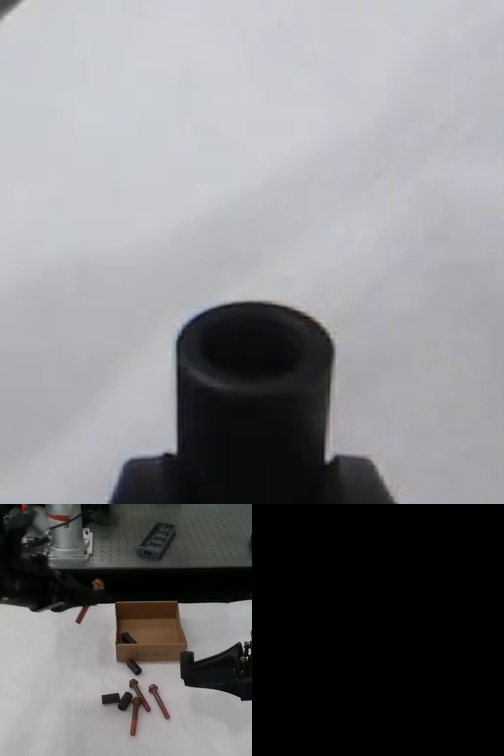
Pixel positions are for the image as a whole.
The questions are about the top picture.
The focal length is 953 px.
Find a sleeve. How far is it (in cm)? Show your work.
Pixel: (254, 417)
Edges: (176, 456), (325, 456)
Apparent span = 325 - 176 = 149 px
Physical span ~ 1.7 cm
Depth = focal length * physical span / apparent span = 953 * 1.7 / 149 = 10.9 cm
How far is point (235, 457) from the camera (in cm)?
10.5
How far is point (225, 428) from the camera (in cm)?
10.3
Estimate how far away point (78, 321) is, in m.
0.46
